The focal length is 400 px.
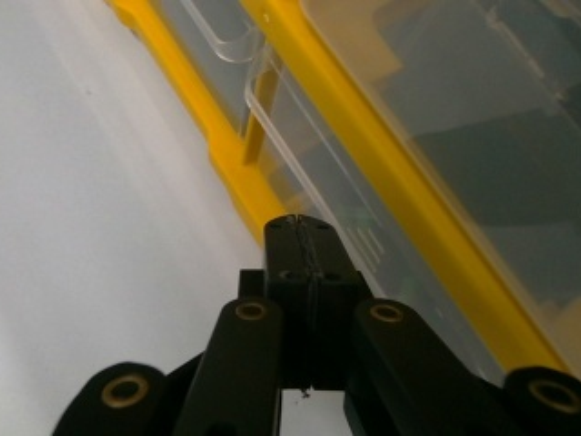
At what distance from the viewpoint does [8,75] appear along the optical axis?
0.20 metres

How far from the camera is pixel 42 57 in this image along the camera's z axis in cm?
20.1

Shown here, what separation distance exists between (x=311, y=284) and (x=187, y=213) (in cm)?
12.6

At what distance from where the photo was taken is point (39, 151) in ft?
0.61

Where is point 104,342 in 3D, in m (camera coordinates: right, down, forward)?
(-0.084, 0.056, 0.170)

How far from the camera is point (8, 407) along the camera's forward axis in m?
0.16

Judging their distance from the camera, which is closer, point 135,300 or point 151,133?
point 135,300

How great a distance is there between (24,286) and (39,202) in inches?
1.59

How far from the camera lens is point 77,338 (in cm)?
16.8

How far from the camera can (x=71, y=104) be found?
7.77 inches

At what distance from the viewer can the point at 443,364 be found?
6.2 centimetres

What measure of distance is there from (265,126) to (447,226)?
8.0cm

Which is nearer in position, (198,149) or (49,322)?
(49,322)

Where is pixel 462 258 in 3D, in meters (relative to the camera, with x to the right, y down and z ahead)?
(0.035, 0.008, 0.084)

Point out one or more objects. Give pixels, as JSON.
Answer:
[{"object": "clear drawer", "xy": [298, 137]}]

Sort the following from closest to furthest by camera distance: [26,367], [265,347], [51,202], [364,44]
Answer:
[265,347]
[364,44]
[26,367]
[51,202]

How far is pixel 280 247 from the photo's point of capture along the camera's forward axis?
96 mm
